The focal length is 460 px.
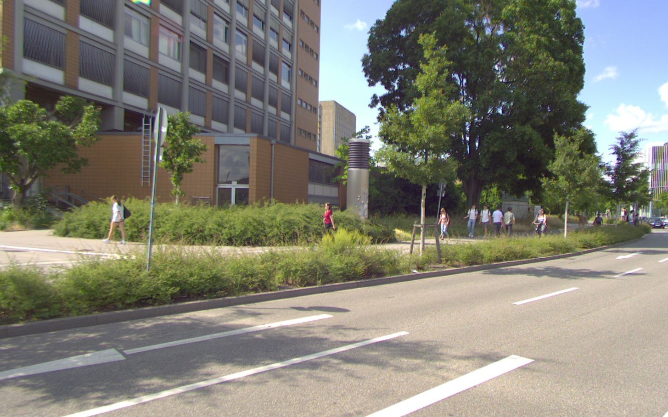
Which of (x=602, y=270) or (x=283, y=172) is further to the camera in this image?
(x=283, y=172)

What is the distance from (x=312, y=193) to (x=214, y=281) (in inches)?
929

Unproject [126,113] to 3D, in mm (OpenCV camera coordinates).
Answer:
(-14504, -6417, 32091)

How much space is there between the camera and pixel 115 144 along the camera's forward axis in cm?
2631

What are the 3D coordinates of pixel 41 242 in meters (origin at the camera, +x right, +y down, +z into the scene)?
(-10.00, 1.14, 15.67)

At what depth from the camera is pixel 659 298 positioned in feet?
27.4

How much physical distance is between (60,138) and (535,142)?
85.6ft

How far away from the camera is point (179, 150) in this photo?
1887cm

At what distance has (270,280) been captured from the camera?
8.54 metres

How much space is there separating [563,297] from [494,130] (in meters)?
22.2

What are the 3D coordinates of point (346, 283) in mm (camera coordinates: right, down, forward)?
(266, 1485, 9330)

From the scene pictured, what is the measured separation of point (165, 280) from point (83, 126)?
1873cm

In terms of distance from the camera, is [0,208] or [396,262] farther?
[0,208]

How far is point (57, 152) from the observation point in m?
21.3

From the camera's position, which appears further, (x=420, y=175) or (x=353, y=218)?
(x=353, y=218)

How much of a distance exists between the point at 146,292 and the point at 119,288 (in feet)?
1.26

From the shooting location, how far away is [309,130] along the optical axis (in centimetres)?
6124

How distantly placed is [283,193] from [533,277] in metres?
17.9

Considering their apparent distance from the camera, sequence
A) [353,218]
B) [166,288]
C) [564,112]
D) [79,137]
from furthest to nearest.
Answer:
[564,112], [79,137], [353,218], [166,288]

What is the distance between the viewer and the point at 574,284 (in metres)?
10.1

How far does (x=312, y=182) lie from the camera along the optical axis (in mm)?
31319

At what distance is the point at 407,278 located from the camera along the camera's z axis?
10639 mm

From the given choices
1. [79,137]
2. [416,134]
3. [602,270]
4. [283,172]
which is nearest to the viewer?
[416,134]
